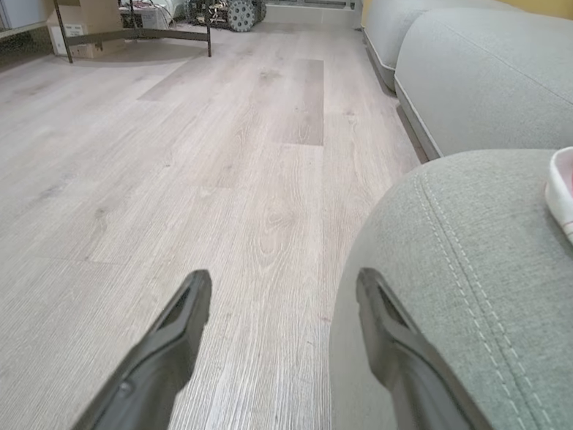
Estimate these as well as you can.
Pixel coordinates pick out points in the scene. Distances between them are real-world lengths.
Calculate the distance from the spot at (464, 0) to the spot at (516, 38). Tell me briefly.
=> The distance is about 103.2 centimetres.
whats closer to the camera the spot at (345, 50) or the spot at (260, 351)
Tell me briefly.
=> The spot at (260, 351) is closer.
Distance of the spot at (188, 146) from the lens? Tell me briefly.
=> About 114.0 centimetres.
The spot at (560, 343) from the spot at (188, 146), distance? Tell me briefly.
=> 110.2 centimetres or so.
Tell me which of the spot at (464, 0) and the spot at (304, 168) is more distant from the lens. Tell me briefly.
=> Probably the spot at (464, 0).
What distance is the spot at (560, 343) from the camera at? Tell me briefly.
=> Roughly 15.6 centimetres.
